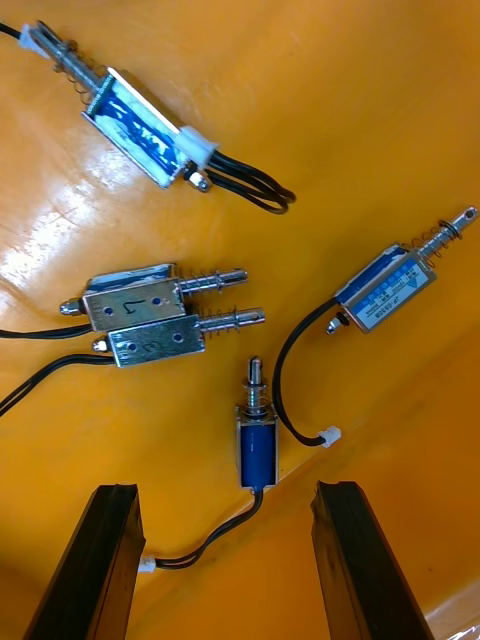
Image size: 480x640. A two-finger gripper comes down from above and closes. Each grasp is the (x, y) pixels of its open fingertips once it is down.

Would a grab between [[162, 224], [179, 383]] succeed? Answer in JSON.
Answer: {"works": true}

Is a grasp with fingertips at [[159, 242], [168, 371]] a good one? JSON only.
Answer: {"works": true}

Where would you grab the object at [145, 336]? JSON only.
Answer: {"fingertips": [[148, 235], [180, 374]]}

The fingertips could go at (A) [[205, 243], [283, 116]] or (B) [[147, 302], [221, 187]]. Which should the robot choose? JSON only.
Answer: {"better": "A", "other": "finger_hits_object"}

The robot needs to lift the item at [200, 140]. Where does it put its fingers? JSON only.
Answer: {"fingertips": [[206, 221], [257, 128]]}

